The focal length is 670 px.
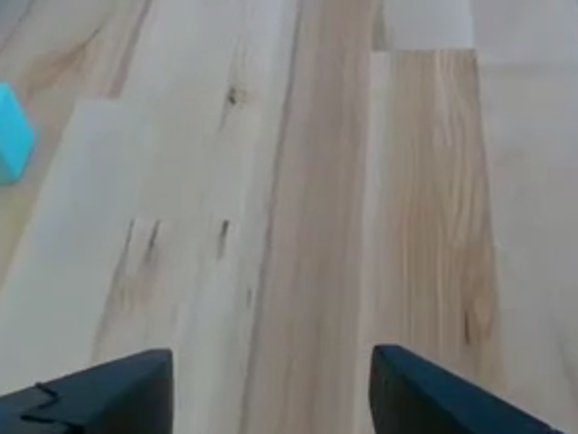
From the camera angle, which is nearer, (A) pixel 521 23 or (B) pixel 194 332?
(B) pixel 194 332

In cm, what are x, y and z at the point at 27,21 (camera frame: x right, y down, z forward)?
(-13.9, -10.4, 34.8)

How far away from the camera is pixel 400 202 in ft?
0.822

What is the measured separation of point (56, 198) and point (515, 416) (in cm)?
22.2

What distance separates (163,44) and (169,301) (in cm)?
14.8

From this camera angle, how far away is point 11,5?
36.0 centimetres

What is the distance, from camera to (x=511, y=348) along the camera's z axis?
211 mm

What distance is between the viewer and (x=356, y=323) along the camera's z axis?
0.719 feet

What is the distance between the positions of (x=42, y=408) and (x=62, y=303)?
0.563 ft

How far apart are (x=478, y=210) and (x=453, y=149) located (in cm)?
3.1

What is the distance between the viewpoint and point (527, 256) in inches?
9.13

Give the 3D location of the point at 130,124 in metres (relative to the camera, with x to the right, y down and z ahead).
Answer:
(-0.070, -0.040, 0.289)

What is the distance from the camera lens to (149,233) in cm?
24.9

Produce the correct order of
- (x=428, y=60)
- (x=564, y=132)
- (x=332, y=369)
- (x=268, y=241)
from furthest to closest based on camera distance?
1. (x=428, y=60)
2. (x=564, y=132)
3. (x=268, y=241)
4. (x=332, y=369)

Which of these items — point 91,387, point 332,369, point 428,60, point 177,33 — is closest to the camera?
point 91,387

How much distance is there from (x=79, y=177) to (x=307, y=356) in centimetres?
12.5

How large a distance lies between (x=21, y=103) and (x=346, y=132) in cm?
15.2

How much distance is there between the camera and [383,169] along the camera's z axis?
0.261 meters

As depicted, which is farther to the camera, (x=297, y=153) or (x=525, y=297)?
(x=297, y=153)

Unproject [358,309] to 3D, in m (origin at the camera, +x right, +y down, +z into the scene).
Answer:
(0.022, 0.031, 0.223)

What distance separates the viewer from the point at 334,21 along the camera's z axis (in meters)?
0.323

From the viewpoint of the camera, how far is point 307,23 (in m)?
0.324

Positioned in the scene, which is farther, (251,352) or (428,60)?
(428,60)
